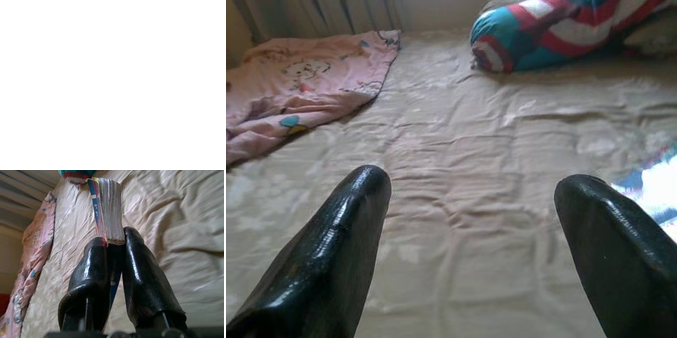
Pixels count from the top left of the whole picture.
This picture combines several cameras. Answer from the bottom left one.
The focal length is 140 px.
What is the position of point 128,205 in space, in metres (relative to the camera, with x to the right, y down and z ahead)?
(0.057, -0.158, 0.464)

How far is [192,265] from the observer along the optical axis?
25.2 centimetres

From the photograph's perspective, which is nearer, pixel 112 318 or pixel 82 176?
pixel 112 318

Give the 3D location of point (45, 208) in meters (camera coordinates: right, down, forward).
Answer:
(-0.556, -0.381, 1.184)

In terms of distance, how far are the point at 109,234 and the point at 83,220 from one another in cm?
62.1

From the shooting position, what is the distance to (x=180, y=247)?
0.920 feet

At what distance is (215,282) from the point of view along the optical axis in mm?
217

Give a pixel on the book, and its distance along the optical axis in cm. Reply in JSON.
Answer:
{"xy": [109, 209], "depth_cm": 9.0}

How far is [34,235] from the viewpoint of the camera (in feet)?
4.088

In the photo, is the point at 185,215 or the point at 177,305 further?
the point at 185,215

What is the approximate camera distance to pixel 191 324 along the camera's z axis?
22.4 centimetres

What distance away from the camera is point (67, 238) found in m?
0.756

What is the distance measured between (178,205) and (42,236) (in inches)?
39.32

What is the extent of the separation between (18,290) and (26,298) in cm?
12.0

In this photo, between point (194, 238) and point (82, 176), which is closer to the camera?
point (194, 238)

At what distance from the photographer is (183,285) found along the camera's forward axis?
0.828 feet

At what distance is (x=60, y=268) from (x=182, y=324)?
699mm

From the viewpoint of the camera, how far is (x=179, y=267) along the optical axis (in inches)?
10.64
